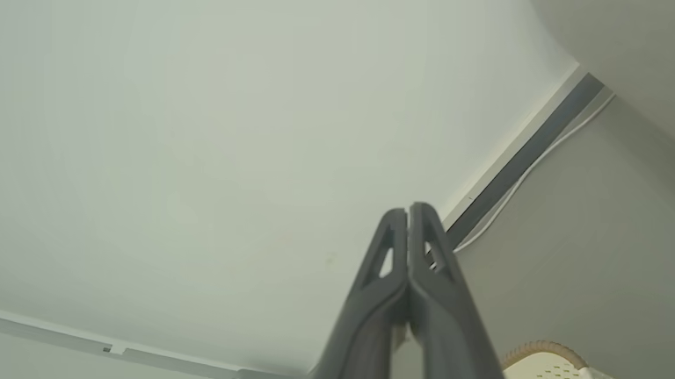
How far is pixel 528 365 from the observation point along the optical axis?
448 mm

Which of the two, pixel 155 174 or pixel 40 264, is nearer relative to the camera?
pixel 155 174

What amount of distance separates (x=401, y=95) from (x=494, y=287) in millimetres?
372

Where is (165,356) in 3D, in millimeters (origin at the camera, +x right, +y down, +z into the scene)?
(-368, 362, 1005)

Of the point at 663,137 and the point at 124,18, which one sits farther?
the point at 124,18

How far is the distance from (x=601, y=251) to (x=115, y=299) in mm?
887

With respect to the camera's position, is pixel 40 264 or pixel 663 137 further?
pixel 40 264

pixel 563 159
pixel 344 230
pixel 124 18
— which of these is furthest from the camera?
pixel 344 230

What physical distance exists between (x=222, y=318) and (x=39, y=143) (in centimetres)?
47.9

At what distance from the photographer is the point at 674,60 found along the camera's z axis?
0.715 ft

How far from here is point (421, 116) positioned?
712mm

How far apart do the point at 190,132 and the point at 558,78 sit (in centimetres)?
60.6

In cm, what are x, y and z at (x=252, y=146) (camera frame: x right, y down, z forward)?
(-13.7, -7.2, 73.3)

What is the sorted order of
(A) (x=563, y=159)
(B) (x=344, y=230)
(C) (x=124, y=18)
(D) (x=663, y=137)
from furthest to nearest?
(B) (x=344, y=230) → (A) (x=563, y=159) → (C) (x=124, y=18) → (D) (x=663, y=137)

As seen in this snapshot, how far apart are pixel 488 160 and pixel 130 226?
649 millimetres

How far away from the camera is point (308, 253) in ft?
2.906

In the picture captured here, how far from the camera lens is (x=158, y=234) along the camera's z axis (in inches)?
32.79

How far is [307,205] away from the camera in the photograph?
0.811m

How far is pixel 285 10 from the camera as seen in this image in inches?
23.92

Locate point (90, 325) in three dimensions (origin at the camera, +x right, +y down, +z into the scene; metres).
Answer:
(-0.499, 0.275, 0.959)

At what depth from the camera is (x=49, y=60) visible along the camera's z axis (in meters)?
0.643

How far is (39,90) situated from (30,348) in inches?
20.65

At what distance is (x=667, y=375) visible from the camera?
0.431 metres
